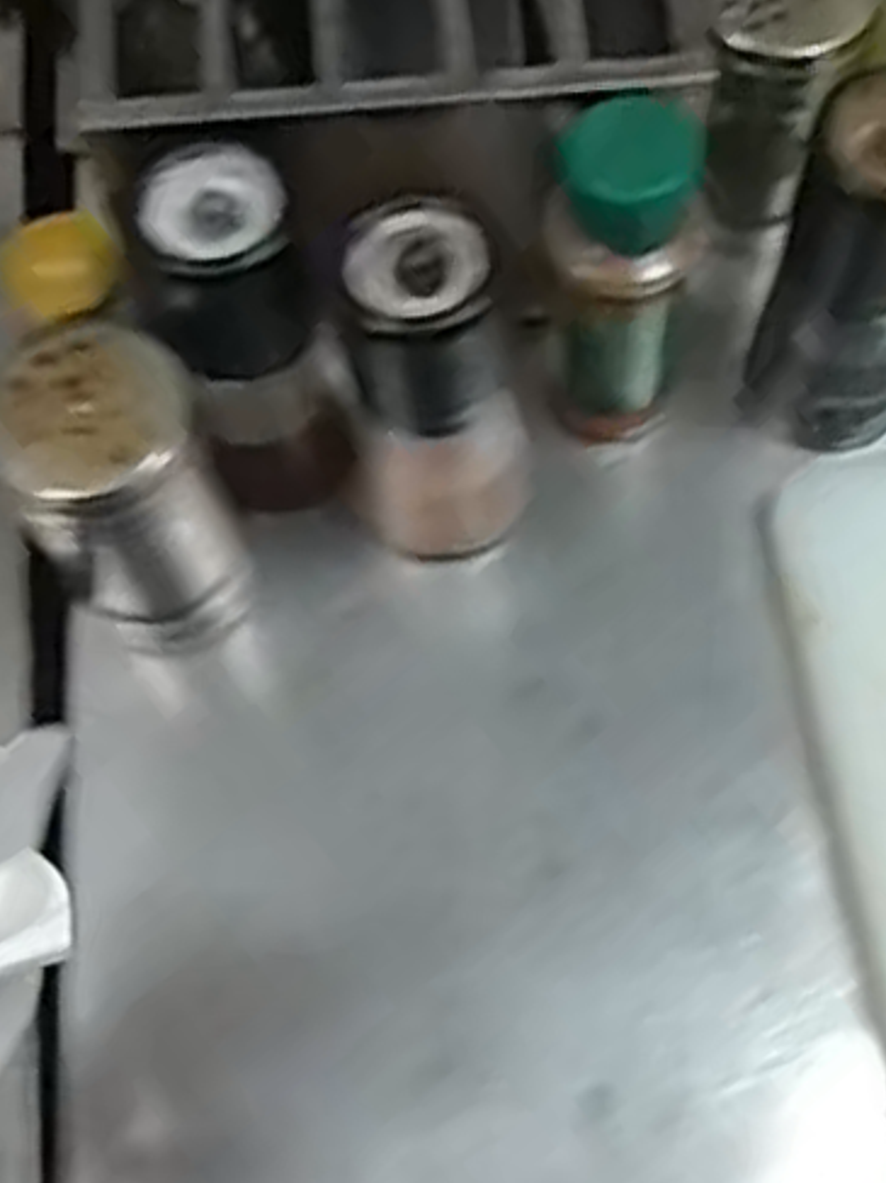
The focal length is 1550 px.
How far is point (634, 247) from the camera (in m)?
0.493
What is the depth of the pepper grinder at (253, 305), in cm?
50.0
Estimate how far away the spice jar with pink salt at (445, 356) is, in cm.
49.4
